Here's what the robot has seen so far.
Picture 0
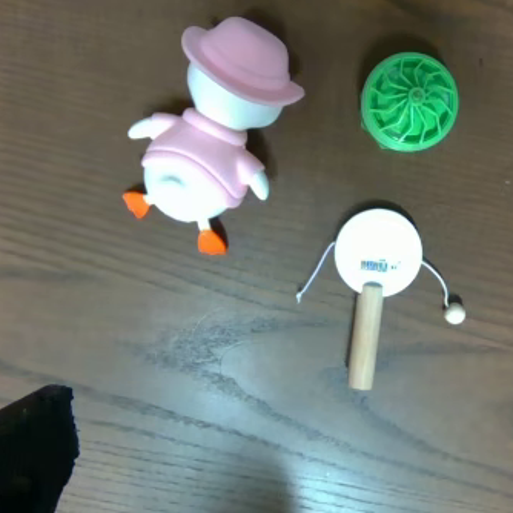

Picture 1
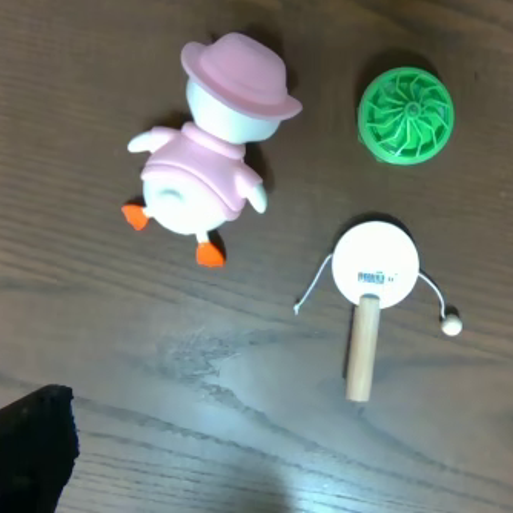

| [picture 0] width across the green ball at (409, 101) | 5.2 cm |
